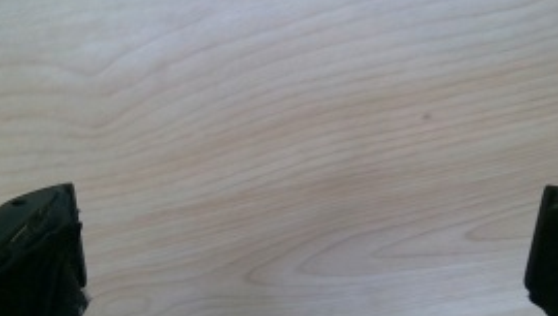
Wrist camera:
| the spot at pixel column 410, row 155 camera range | 0.229 metres |
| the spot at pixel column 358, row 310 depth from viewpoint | 0.236 metres |
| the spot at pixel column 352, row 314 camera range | 0.236 metres |
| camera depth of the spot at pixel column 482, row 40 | 0.225 metres |
